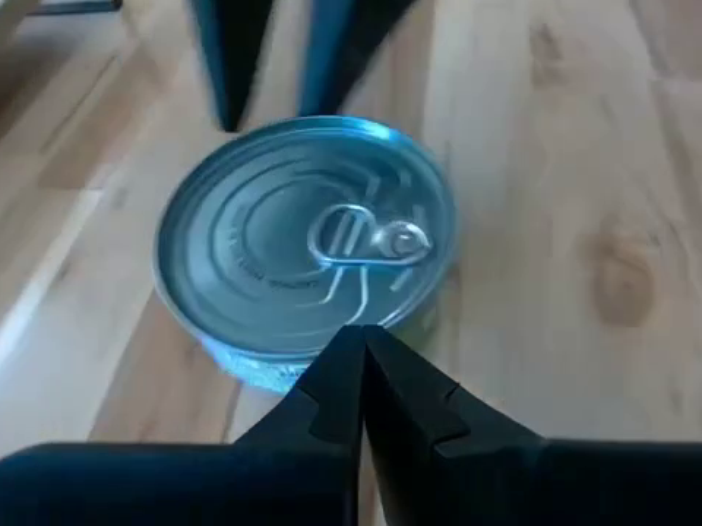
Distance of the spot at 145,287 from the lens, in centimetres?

16.7

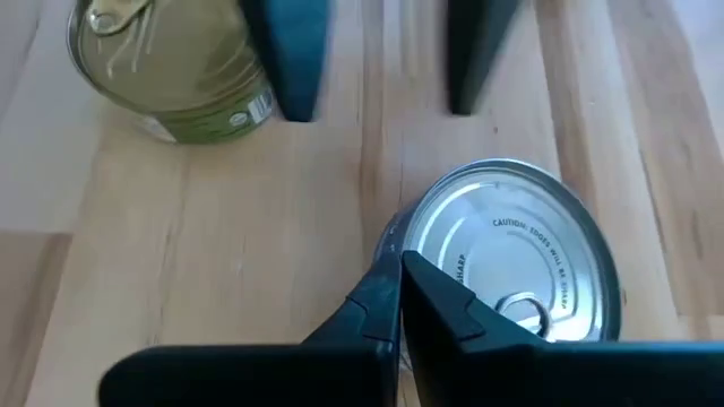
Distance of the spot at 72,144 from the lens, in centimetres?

16.7

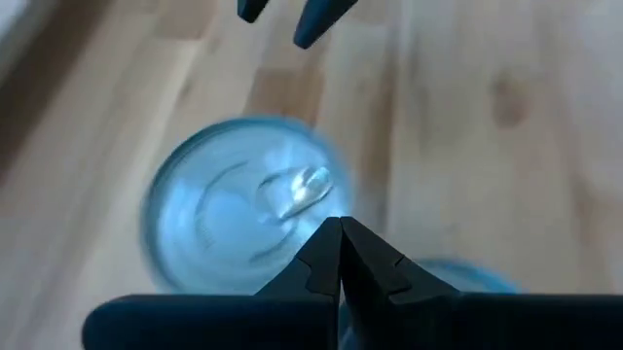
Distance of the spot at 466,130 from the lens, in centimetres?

17.7

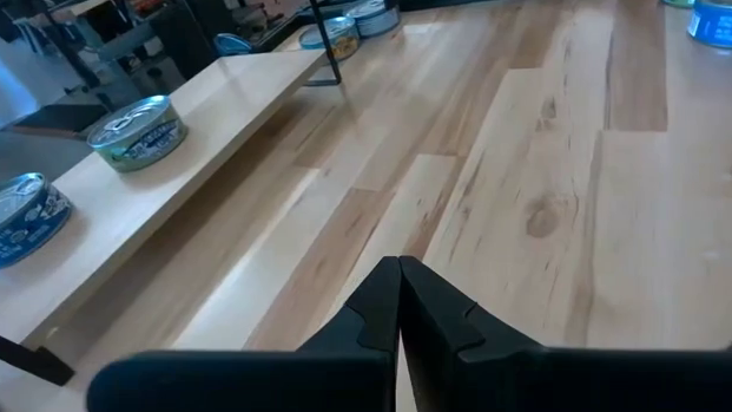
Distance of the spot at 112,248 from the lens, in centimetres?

28.7

